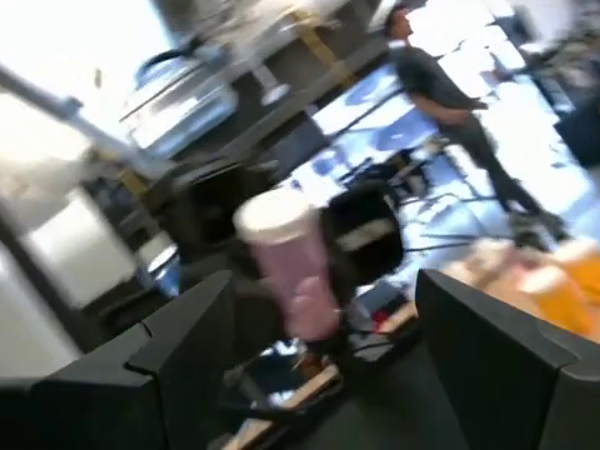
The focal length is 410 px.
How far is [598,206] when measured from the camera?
8.887 ft

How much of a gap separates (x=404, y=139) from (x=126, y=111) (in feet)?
8.522

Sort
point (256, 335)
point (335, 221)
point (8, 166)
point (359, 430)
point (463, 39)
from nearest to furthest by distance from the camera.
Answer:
point (256, 335) → point (335, 221) → point (359, 430) → point (8, 166) → point (463, 39)

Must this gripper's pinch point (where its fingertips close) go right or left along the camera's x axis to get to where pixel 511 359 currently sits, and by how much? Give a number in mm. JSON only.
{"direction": "right", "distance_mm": 26}

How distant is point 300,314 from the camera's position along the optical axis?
0.159m

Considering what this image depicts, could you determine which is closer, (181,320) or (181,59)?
(181,320)

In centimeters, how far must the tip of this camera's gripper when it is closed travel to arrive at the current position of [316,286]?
5.1

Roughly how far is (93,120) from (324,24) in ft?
7.707

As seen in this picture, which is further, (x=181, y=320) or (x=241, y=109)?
(x=241, y=109)

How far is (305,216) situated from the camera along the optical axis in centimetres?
14.3

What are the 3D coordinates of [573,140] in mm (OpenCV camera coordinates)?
(2163, -668, 3178)

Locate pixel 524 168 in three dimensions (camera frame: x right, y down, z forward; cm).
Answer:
(198.5, -50.3, 356.2)

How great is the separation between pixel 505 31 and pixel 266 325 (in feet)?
13.369

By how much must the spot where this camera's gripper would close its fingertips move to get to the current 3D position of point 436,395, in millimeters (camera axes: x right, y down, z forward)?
(187, 228, 472)

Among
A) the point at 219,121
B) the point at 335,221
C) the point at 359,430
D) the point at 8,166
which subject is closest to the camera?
the point at 335,221

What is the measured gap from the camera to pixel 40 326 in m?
3.521

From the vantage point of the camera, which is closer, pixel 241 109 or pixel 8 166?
pixel 8 166

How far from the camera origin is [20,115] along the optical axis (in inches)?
105.02

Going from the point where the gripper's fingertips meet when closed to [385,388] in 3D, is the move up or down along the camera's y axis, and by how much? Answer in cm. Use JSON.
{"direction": "down", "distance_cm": 26.2}

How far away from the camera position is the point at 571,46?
3.001 metres

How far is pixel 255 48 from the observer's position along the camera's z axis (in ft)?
12.450

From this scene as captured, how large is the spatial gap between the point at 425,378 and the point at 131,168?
3.520m

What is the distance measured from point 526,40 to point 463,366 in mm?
4015

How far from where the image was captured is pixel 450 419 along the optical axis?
1.709 feet

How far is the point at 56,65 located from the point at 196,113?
1.338 meters

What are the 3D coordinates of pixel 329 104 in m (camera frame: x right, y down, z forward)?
(0.292, -1.199, 4.009)

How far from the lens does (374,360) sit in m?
0.761
